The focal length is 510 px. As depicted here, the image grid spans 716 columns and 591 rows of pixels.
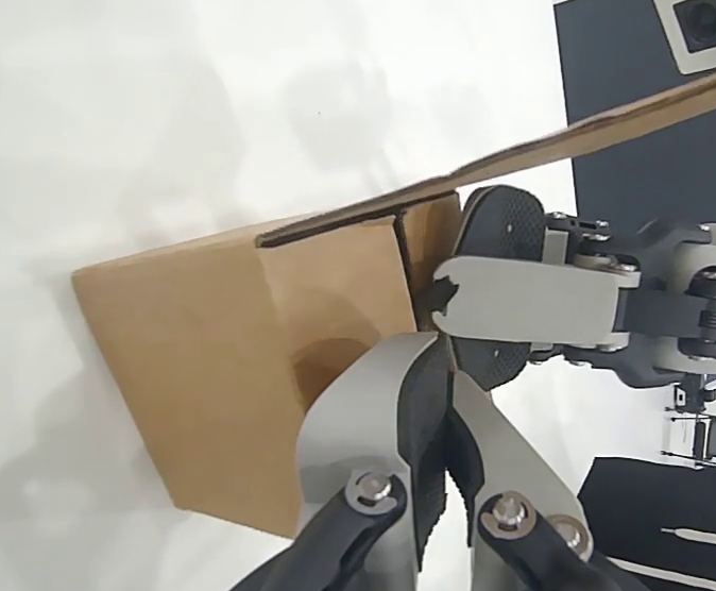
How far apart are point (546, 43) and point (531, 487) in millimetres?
452

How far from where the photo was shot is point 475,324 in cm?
13.7

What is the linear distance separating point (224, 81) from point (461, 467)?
0.161 metres

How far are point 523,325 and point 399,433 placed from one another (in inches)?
2.23

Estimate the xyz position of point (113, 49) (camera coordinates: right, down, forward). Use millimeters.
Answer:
(-71, -71, 170)

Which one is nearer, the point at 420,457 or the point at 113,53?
the point at 420,457

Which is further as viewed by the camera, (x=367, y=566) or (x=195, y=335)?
(x=195, y=335)

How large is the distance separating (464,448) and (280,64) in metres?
0.175

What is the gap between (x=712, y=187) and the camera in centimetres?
86.0

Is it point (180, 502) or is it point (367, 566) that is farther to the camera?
point (180, 502)

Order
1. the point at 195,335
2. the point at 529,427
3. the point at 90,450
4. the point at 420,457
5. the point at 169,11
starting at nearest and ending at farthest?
1. the point at 420,457
2. the point at 195,335
3. the point at 90,450
4. the point at 169,11
5. the point at 529,427

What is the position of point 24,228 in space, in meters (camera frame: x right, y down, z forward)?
(-0.086, -0.017, 0.147)

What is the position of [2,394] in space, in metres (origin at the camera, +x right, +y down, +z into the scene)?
(-0.090, 0.025, 0.137)

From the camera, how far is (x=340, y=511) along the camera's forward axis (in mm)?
85

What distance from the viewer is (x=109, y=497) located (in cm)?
15.3

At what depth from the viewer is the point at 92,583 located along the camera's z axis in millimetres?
146

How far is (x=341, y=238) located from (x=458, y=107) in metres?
0.236

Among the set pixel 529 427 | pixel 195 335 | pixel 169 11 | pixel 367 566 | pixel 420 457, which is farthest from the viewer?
pixel 529 427

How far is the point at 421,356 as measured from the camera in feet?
0.372

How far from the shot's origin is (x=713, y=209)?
34.10 inches

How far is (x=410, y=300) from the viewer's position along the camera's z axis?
5.59 inches

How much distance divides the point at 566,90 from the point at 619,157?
0.165m

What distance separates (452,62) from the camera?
0.322 meters
